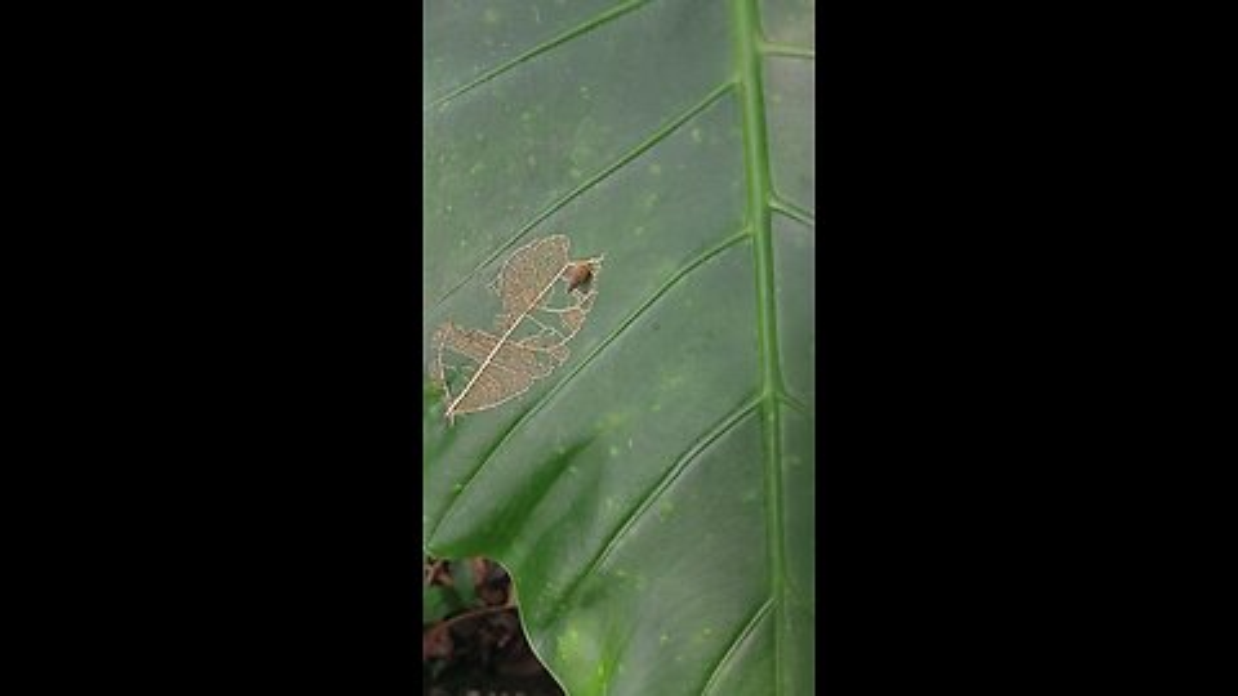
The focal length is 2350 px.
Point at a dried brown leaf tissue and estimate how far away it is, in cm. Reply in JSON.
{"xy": [517, 328], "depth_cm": 82.9}
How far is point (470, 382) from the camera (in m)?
0.827
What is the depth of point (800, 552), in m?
0.805
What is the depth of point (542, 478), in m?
0.829
